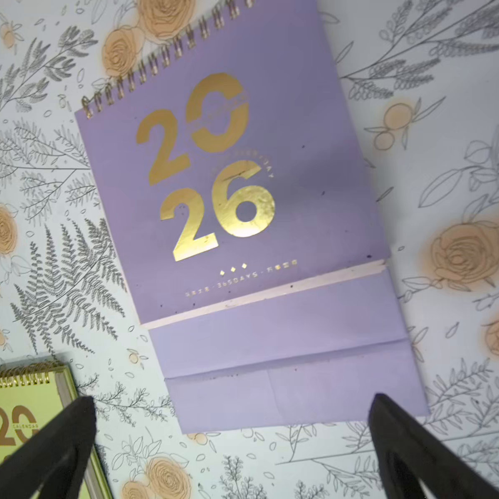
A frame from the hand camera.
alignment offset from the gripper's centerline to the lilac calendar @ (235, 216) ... right: 3 mm, up: 32 mm
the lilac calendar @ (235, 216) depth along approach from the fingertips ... 91 mm
